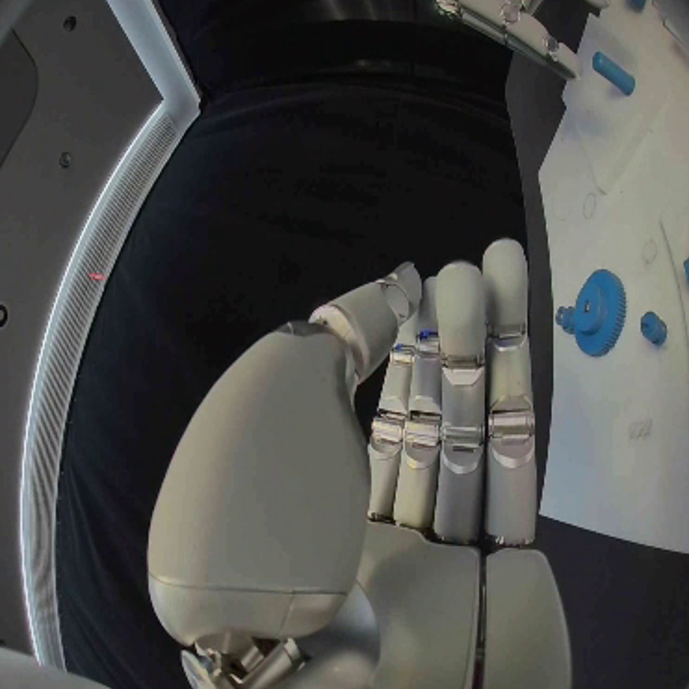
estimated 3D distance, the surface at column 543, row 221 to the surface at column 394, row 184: 52 cm
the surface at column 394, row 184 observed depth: 70 cm
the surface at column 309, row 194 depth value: 74 cm
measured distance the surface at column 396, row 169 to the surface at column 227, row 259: 57 cm
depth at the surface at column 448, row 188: 67 cm
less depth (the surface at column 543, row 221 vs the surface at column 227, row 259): the surface at column 543, row 221
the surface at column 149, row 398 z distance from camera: 64 cm
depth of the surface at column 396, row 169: 72 cm
